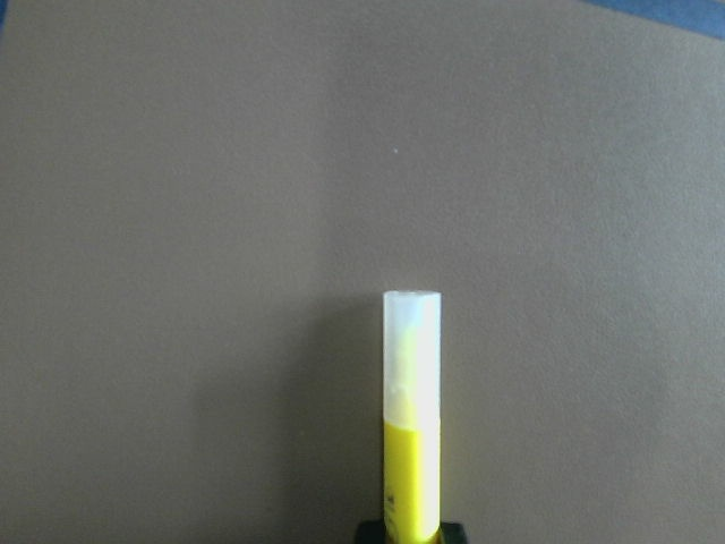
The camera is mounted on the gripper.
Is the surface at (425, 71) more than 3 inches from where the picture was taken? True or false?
true
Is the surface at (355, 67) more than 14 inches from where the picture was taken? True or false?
false
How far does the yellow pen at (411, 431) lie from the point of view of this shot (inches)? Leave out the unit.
4.9
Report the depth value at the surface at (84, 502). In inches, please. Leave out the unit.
5.9
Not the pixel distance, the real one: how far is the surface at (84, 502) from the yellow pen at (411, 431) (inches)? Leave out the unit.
3.9
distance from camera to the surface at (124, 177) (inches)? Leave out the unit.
5.7
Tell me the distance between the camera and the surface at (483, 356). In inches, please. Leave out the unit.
6.1
